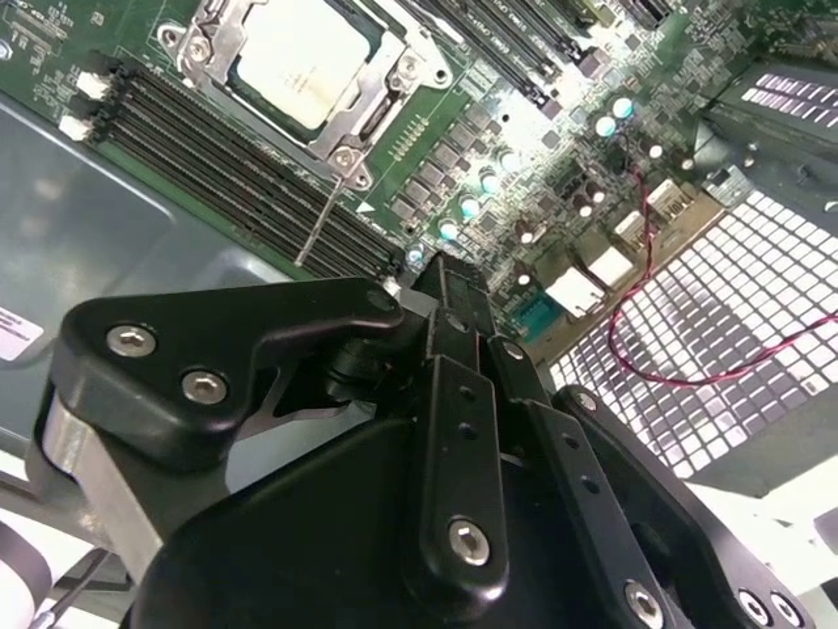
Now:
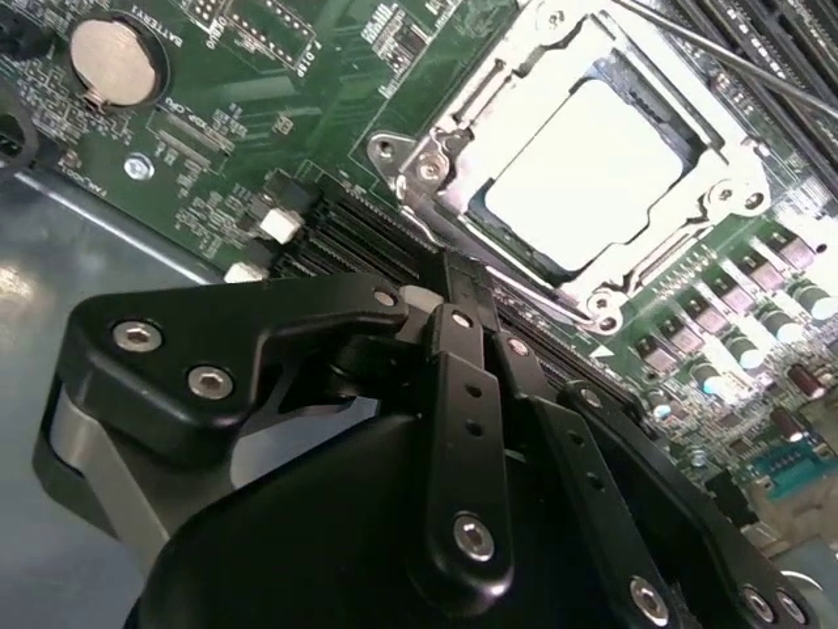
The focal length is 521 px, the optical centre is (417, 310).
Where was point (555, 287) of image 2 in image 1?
[306, 145]
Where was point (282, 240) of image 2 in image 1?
[95, 97]
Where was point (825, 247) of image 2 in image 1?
[508, 116]
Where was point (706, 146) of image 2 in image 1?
[385, 29]
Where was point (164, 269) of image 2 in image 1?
[25, 127]
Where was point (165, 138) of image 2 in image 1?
[17, 27]
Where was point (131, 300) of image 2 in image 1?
on the gripper
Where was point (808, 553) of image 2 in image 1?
hidden
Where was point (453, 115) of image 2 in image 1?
[206, 8]
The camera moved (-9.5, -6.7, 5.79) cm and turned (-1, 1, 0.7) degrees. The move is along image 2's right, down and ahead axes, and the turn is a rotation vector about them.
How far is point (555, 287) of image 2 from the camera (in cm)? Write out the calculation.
In image 1: (306, 145)
Lens distortion: small
Corrected for the turn = (306, 145) rotated by (1, -1, -0.7) degrees = (294, 136)
Shift in x = 294 - 555 = -261 px
Pixels from centre = 294 - 417 = -123 px
Depth = (focal length × move right - pixels from centre × move ahead) / shift = (521 × (-9.5) - (-123) × 5.79) / (-261) = (-4949.5 - (-712.17)) / (-261) = -4237.33 / (-261) = 16.2 cm
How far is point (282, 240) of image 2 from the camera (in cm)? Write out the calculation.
In image 1: (95, 97)
Lens distortion: small
Corrected for the turn = (95, 97) rotated by (1, -1, -0.7) degrees = (77, 88)
Shift in x = 77 - 282 = -205 px
Pixels from centre = 77 - 417 = -340 px
Depth = (focal length × move right - pixels from centre × move ahead) / shift = (521 × (-9.5) - (-340) × 5.79) / (-205) = (-4949.5 - (-1968.6)) / (-205) = -2980.9 / (-205) = 14.5 cm
